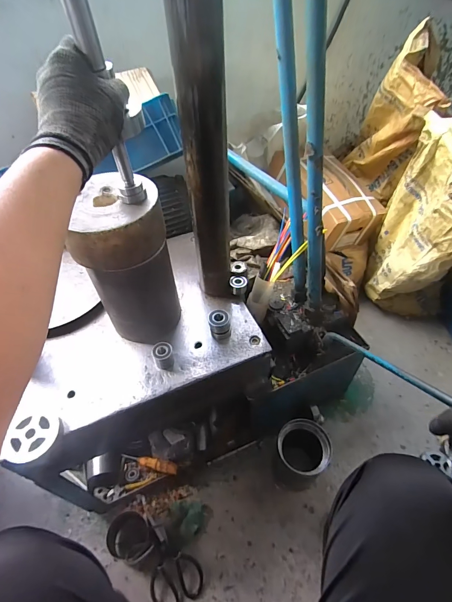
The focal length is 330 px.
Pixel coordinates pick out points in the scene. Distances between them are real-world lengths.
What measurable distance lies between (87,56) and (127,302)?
312 millimetres

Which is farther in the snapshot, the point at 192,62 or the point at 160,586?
the point at 160,586

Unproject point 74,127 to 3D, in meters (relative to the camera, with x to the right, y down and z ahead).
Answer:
(-0.142, -0.162, 0.308)

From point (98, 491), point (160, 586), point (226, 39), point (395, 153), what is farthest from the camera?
point (395, 153)

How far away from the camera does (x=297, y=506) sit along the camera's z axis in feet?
2.69

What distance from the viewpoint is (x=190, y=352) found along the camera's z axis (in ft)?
1.96

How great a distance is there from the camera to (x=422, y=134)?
88.1 cm

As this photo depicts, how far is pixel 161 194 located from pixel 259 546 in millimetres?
957

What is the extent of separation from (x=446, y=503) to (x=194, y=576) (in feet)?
2.01

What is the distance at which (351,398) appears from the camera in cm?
100.5

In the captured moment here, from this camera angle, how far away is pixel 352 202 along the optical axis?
103.7cm

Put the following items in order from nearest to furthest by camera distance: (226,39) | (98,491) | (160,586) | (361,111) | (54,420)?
(54,420)
(160,586)
(98,491)
(226,39)
(361,111)

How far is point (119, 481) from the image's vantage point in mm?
856

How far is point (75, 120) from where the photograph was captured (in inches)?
12.23

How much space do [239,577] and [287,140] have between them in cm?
91.0

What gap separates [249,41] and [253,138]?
0.28m

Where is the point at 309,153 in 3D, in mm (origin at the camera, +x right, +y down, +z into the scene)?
(127, -225, 502)

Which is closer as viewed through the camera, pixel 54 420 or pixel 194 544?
pixel 54 420

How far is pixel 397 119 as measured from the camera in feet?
3.18

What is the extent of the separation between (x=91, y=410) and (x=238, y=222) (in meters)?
0.72

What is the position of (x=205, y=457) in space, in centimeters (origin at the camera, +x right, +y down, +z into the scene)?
(-5.5, 41.7, 87.8)

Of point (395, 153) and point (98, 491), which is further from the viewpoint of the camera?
point (395, 153)

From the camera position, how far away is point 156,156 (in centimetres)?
74.3
